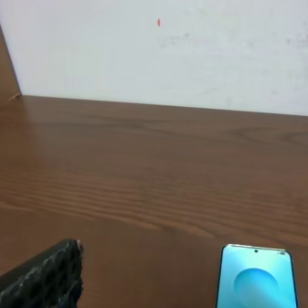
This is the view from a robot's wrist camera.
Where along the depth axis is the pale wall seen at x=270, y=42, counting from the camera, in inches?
That's 20.3 in.
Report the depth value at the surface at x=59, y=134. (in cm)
Around 56.3 cm.
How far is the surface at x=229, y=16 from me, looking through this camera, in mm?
Roughly 518 mm from the viewpoint.
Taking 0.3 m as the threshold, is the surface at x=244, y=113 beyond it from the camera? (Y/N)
Y
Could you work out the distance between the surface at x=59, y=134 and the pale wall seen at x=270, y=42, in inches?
About 16.4 in.
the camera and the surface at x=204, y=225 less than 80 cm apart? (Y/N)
Y
